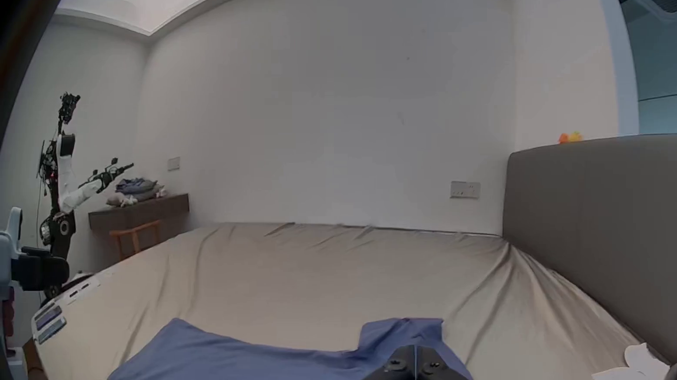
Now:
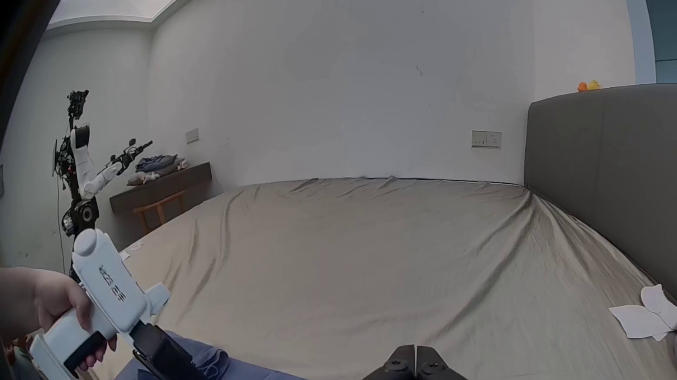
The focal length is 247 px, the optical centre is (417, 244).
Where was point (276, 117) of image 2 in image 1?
[257, 155]
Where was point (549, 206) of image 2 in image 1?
[528, 259]
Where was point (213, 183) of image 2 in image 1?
[190, 216]
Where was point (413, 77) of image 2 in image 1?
[395, 124]
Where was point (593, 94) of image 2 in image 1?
[576, 145]
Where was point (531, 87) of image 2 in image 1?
[511, 137]
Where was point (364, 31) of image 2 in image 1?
[350, 74]
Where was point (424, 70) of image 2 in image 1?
[406, 117]
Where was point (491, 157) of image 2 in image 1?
[469, 208]
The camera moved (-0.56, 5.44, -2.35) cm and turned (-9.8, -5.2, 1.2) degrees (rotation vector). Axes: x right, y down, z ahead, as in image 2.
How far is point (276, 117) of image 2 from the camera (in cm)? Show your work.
Same point in image 1: (257, 155)
Lens distortion: too large to triangulate
Depth ~ 128.5 cm
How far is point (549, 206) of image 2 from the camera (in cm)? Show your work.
Same point in image 1: (528, 259)
Lens distortion: too large to triangulate
Depth ~ 97.6 cm
